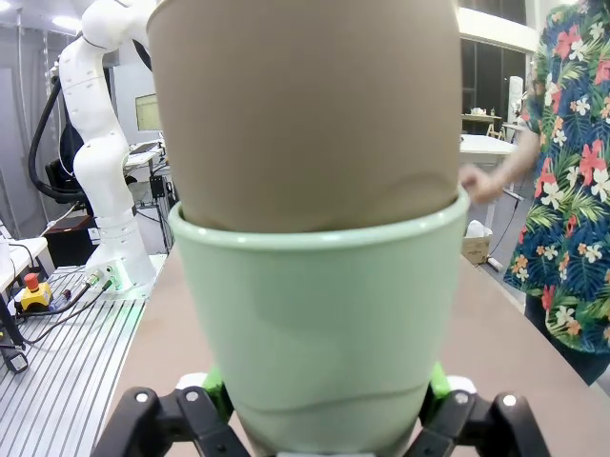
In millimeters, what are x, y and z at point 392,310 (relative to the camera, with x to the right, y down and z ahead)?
(18, 15, 69)

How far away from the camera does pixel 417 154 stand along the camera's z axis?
6.1 cm

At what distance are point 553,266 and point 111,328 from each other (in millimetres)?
913

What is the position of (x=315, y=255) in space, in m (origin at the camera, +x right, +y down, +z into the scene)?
(0.002, 0.003, 0.061)

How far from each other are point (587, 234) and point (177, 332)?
65.2 centimetres

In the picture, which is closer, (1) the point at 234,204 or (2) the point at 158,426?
(1) the point at 234,204

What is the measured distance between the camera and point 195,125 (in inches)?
2.40

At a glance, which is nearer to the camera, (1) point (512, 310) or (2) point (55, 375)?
(1) point (512, 310)

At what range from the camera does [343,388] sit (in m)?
0.077

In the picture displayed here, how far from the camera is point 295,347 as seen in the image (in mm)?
72

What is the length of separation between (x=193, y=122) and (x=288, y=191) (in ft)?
0.076

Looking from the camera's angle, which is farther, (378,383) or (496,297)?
(496,297)

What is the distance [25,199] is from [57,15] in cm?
249.4

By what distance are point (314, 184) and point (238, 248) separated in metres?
0.019

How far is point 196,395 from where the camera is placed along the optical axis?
9.7cm

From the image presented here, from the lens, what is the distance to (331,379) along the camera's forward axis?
0.076m

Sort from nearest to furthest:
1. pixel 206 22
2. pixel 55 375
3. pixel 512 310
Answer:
pixel 206 22, pixel 512 310, pixel 55 375

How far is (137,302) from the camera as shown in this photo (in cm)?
78.7

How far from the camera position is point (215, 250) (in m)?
0.066

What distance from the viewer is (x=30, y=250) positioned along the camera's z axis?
83.2 cm

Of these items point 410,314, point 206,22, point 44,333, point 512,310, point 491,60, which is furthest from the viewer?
point 491,60

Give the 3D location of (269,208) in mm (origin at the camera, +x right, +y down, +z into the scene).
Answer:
(-7, -6, 63)
